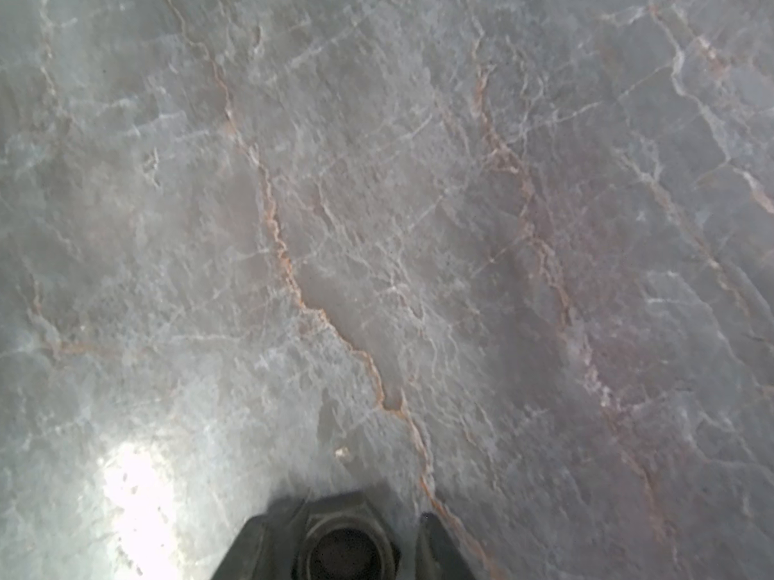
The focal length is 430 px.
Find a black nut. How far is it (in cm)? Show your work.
Pixel: (344, 570)
Opposite edges: (298, 545), (397, 566)
Size in pixels = sqrt((397 - 298)^2 + (566 - 545)^2) = 101 px
Actual size: about 2.1 cm
Depth = focal length * actual size / size in pixels = 430 * 2.1 / 101 = 8.9 cm
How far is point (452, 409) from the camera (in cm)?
10.4
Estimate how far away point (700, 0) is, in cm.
11.8
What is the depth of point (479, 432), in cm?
10.4
